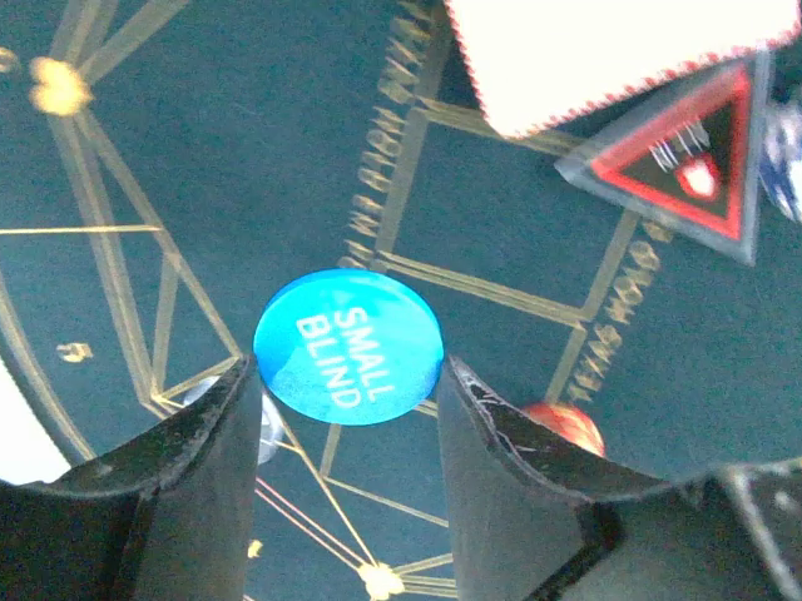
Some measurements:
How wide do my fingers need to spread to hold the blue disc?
48 mm

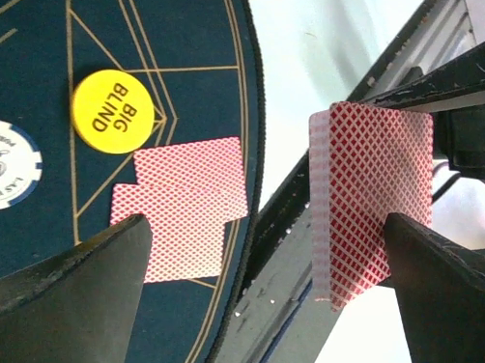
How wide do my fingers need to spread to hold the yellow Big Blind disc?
51 mm

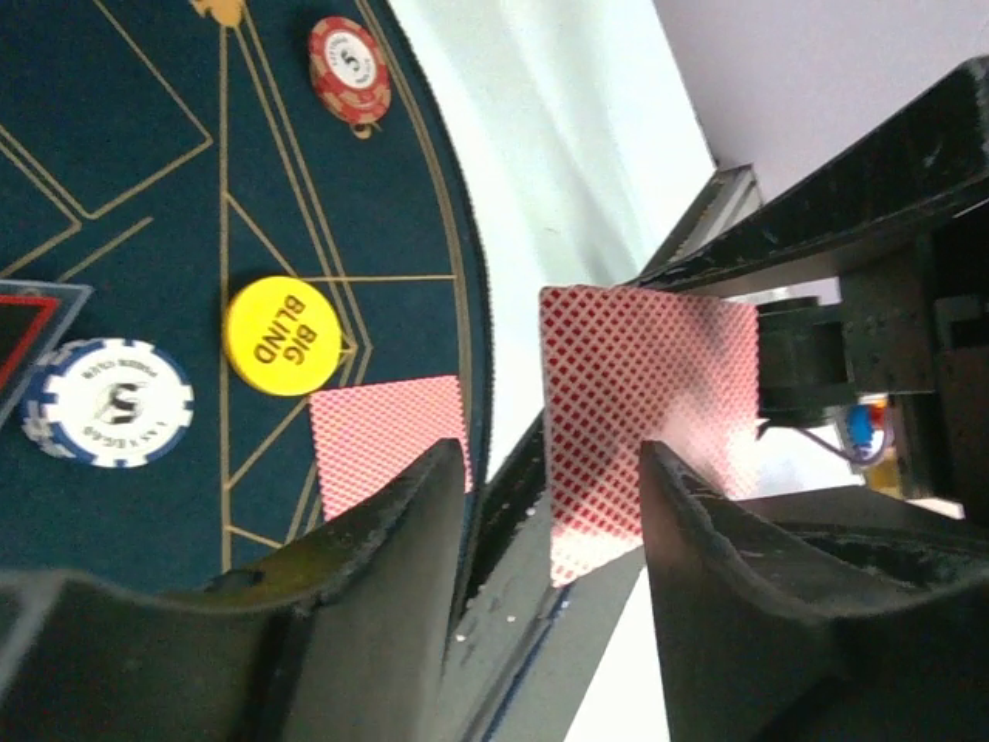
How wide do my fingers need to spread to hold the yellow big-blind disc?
50 mm

